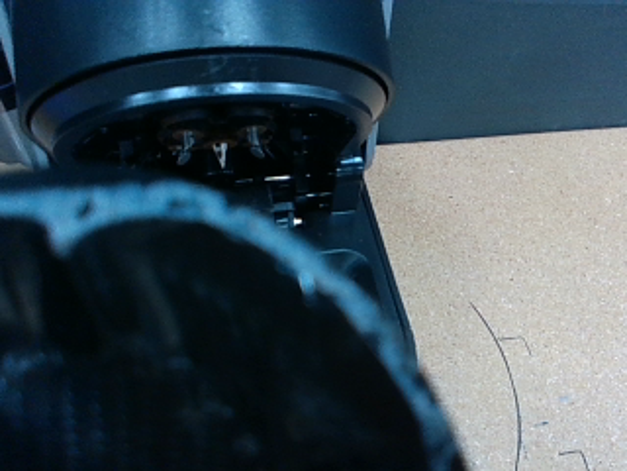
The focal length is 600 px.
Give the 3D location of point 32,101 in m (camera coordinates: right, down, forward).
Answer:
(-0.073, -0.034, 0.152)

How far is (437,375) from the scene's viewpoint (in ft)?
1.627

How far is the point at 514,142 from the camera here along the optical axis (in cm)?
65.5

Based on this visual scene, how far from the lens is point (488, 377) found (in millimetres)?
499

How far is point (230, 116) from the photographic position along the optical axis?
0.554 ft

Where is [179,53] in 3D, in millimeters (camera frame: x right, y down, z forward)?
(-33, -41, 138)

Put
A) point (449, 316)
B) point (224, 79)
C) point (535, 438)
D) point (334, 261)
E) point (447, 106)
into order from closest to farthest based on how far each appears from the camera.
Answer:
point (224, 79) → point (334, 261) → point (535, 438) → point (449, 316) → point (447, 106)

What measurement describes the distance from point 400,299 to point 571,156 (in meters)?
0.506

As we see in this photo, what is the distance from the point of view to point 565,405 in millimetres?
493

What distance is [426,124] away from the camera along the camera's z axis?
2.038 ft

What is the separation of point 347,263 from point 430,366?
0.979ft

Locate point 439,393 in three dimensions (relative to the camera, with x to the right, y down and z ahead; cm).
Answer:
(9.4, 12.8, 48.7)

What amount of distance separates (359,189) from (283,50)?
9.6cm

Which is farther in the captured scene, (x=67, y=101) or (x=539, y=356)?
(x=539, y=356)

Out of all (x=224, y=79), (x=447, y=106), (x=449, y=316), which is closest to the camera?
(x=224, y=79)

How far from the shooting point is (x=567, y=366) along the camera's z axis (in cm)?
51.3

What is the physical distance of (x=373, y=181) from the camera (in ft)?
1.983

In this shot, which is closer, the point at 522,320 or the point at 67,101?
the point at 67,101

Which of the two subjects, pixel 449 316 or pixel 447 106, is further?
pixel 447 106

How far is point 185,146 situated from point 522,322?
1.420 ft

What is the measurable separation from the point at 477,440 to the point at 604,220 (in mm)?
275

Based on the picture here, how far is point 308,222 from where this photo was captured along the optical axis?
9.24 inches

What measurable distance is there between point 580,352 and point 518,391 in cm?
7.3
